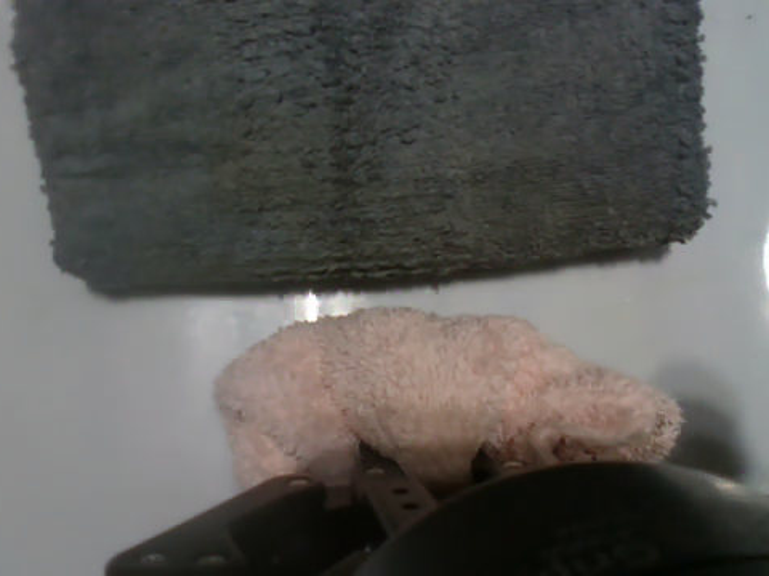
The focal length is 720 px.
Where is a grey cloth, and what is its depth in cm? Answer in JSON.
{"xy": [292, 144], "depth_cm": 19.8}
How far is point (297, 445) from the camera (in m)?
0.15
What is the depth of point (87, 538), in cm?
23.2
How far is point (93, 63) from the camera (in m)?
0.20
